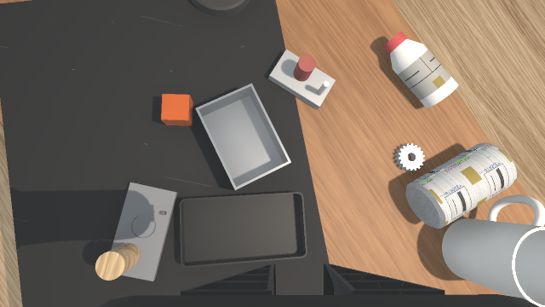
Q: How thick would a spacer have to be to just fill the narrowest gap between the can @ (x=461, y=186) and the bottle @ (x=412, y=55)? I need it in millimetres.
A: 74 mm
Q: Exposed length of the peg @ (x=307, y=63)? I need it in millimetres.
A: 36 mm
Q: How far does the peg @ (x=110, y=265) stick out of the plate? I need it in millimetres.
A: 56 mm
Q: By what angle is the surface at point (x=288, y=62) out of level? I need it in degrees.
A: 0°
